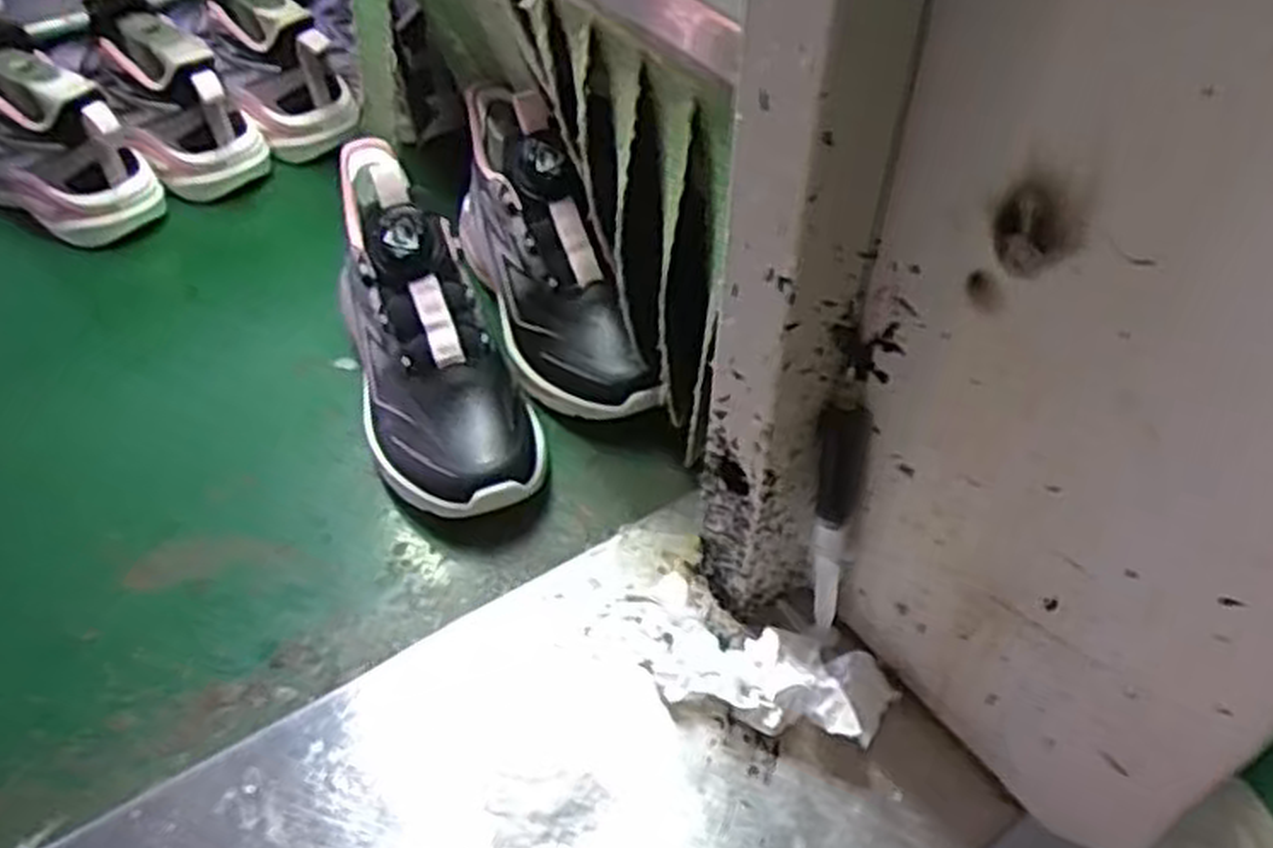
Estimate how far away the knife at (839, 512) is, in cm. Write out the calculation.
Edge pixels: (846, 390), (832, 629)
Actual size across the line of sight: about 11.0 cm
Size in pixels = sqrt((846 - 832)^2 + (629 - 390)^2) = 239 px
Focal length: about 980 px
Distance = focal length * actual size / size in pixels = 980 * 11.0 / 239 = 45.1 cm
